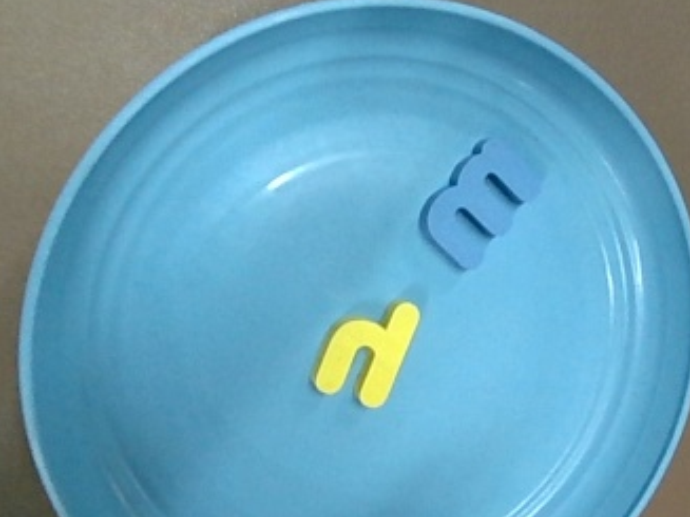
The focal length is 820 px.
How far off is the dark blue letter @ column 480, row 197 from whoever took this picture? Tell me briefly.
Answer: Depth: 24.3 centimeters.
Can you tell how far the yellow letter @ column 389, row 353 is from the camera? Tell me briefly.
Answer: I'd say 24.2 centimeters.
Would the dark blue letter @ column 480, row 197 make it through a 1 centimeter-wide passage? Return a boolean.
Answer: false
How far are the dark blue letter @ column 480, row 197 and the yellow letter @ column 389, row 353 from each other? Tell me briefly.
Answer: I'd say 5.4 centimeters.
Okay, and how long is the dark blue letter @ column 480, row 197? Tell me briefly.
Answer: About 3.7 centimeters.
